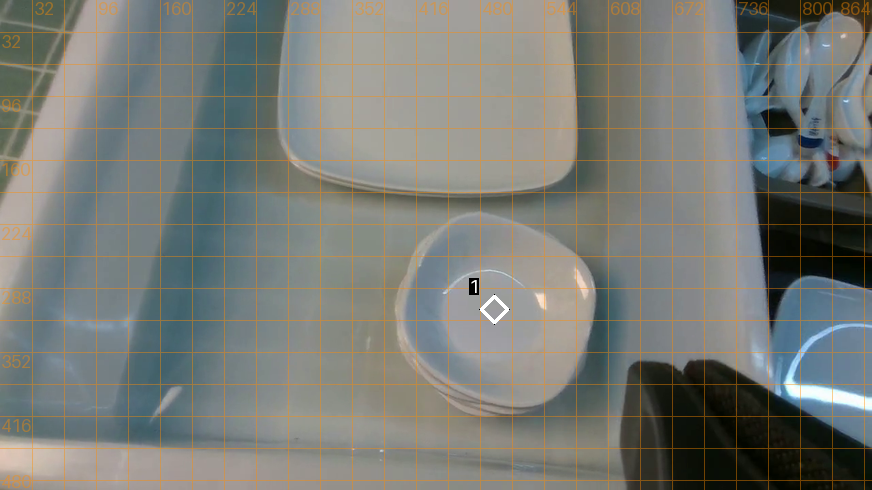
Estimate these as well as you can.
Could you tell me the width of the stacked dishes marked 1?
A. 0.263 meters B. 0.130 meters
B

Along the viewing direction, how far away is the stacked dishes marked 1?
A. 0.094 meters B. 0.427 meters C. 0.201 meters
B

